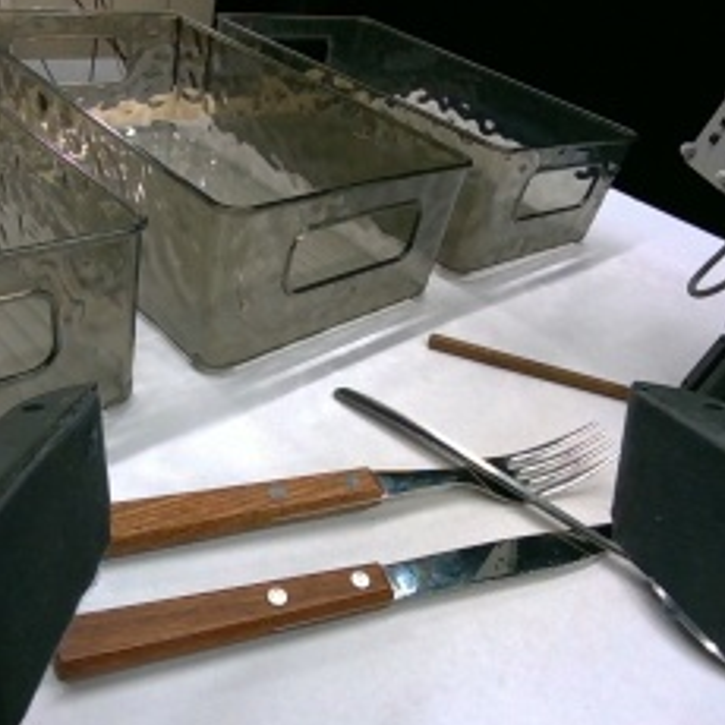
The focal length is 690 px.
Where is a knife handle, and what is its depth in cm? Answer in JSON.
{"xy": [121, 638], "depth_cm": 18.3}
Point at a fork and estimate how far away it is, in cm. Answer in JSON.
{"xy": [171, 521], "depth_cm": 21.4}
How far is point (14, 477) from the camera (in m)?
0.06
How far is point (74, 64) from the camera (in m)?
0.45
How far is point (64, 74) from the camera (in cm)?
44.7
